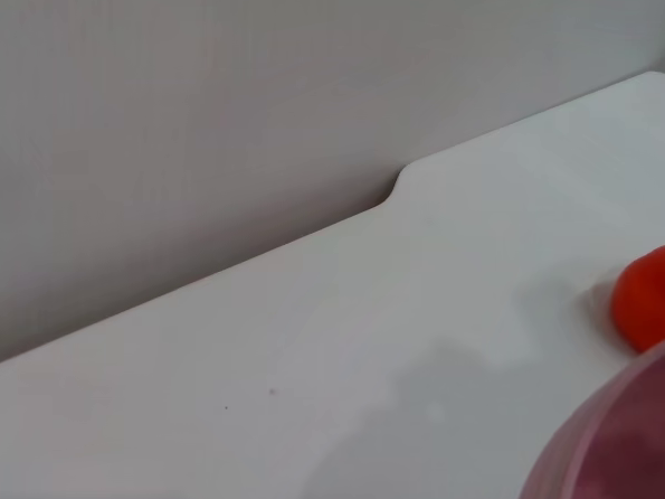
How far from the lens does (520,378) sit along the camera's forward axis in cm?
37.2

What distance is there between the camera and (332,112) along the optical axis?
0.394 meters

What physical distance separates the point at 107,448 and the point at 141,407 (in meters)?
0.024

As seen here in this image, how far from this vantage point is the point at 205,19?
291mm

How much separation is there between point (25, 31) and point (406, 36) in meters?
0.217

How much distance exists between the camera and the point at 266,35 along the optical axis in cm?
32.1

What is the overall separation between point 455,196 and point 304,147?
0.134 m

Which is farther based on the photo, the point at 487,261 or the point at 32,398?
the point at 487,261

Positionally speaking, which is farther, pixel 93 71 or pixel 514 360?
pixel 514 360

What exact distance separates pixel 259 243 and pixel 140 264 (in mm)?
86

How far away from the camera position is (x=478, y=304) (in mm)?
406

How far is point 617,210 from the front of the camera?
0.508 metres

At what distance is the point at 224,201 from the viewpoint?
38.2 cm

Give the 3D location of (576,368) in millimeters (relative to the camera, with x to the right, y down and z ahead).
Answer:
(137, 67, 386)

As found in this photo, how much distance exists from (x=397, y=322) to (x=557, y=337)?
0.097m

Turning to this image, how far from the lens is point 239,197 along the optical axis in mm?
388

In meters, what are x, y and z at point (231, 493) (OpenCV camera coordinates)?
(-0.043, 0.105, 0.293)

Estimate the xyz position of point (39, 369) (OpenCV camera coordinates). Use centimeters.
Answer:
(-13.5, 5.6, 31.7)

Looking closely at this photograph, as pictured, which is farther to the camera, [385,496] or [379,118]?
[379,118]

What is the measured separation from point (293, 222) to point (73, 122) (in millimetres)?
182

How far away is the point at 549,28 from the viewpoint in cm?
50.4
